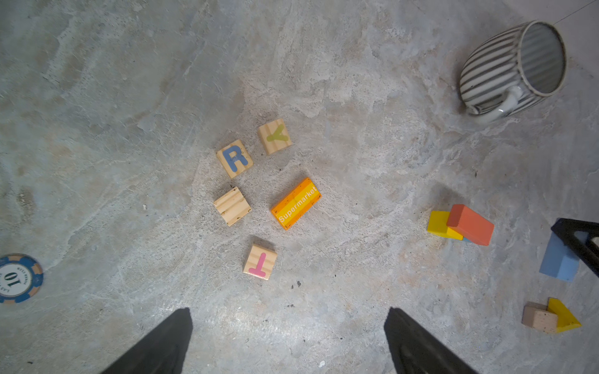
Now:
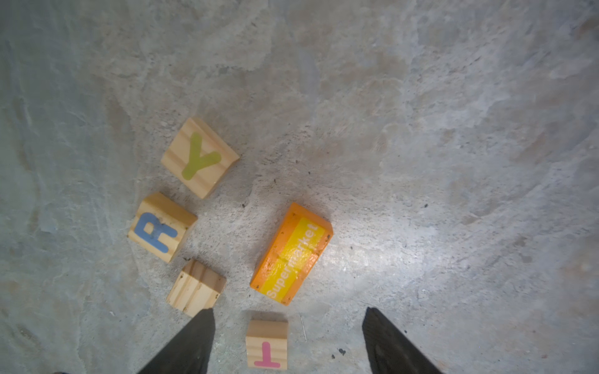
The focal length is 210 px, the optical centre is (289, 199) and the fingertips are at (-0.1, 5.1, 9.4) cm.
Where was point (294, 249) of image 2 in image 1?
[302, 196]
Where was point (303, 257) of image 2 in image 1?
[305, 203]
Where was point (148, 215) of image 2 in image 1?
[236, 147]
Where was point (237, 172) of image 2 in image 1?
[284, 152]
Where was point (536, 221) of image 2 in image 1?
[391, 227]
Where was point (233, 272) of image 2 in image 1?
[256, 205]
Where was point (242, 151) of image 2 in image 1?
[291, 144]
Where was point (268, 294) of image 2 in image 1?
[280, 218]
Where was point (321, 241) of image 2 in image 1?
[315, 198]
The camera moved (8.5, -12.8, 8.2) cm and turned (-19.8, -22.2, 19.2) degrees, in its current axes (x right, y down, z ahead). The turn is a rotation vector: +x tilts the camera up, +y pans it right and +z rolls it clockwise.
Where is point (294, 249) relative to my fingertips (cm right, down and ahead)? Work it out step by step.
Match in image 1: (302, 196)
Lens distortion: small
Without the rotation = (302, 196) rotated by (19.8, 22.2, -19.2) degrees = (378, 95)
Parallax in y = 95 - 249 = -154 px
Pixels from centre = 95 - 199 = -104 px
Depth = (focal length × move down - pixels from centre × move ahead) / parallax = (210 × (-12.8) - (-104) × 8.2) / (-154) = (-2688 - (-852.8)) / (-154) = -1835.2 / (-154) = 11.9 cm
Right of the camera ≈ 0.3 cm
Down from the camera ≈ 2.6 cm
From the fingertips = (right, down, depth) - fingertips = (0.3, 2.6, 11.9) - (-0.1, 5.1, 9.4) = (0.4, -2.5, 2.5) cm
Between the fingers? no
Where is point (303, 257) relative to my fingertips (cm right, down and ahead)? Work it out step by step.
Match in image 1: (305, 203)
Lens distortion: small
Without the rotation = (305, 203) rotated by (19.8, 22.2, -19.2) degrees = (384, 102)
Parallax in y = 102 - 257 = -155 px
Pixels from centre = 102 - 199 = -97 px
Depth = (focal length × move down - pixels from centre × move ahead) / parallax = (210 × (-12.8) - (-97) × 8.2) / (-155) = (-2688 - (-795.4)) / (-155) = -1892.6 / (-155) = 12.2 cm
Right of the camera ≈ 0.8 cm
Down from the camera ≈ 3.2 cm
From the fingertips = (right, down, depth) - fingertips = (0.8, 3.2, 12.2) - (-0.1, 5.1, 9.4) = (0.9, -1.9, 2.8) cm
Between the fingers? no
